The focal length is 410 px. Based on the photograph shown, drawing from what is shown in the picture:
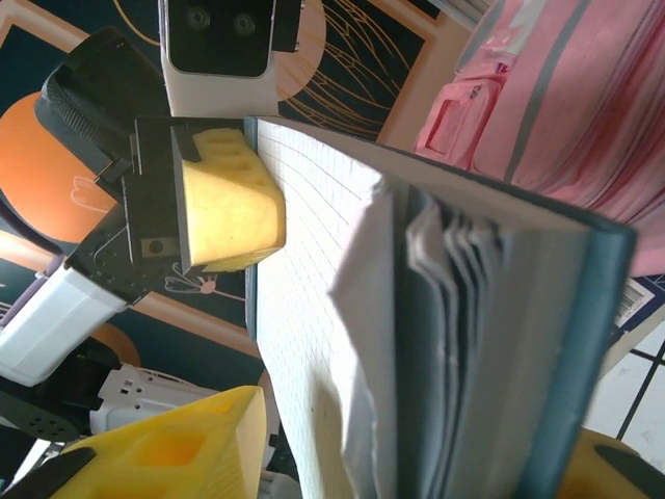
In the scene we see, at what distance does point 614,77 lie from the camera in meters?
0.279

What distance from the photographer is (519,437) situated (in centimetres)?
5.3

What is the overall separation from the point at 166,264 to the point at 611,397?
0.320 m

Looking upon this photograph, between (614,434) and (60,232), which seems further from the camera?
(60,232)

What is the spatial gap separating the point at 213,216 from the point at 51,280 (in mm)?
262

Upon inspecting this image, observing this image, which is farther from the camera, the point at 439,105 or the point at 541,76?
the point at 439,105

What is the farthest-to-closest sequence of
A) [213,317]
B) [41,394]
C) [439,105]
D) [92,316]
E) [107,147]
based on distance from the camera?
[213,317] → [439,105] → [41,394] → [92,316] → [107,147]

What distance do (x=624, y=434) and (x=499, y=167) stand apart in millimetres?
229

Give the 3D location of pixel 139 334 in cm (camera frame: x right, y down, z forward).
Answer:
(-34.2, 14.3, 72.6)

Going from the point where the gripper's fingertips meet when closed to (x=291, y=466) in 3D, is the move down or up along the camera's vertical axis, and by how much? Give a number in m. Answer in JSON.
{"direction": "down", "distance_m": 0.196}

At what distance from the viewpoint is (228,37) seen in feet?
0.556

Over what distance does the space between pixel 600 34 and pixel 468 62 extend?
24.9 cm

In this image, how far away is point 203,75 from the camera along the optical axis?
173mm

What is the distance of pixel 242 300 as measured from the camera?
764 millimetres

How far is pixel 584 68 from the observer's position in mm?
298

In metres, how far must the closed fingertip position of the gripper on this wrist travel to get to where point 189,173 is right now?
0.079

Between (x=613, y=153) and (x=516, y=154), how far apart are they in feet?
0.253

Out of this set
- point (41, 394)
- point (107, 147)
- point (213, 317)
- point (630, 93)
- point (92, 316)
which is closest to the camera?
point (107, 147)

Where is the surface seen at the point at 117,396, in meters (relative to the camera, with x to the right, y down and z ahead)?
(-0.221, 0.147, 0.419)

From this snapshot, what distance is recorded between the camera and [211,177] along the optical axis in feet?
0.397

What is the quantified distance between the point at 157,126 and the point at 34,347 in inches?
11.34

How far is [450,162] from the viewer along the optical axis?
0.469 m

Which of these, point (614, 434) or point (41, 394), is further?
point (41, 394)

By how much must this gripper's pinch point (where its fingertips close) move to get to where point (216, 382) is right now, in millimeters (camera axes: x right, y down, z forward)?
(-219, 206, 675)

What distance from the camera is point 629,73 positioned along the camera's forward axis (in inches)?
10.73

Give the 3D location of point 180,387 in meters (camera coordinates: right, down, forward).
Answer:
(-0.173, 0.152, 0.464)

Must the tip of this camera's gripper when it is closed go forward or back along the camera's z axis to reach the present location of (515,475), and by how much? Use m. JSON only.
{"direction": "back", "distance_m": 0.037}
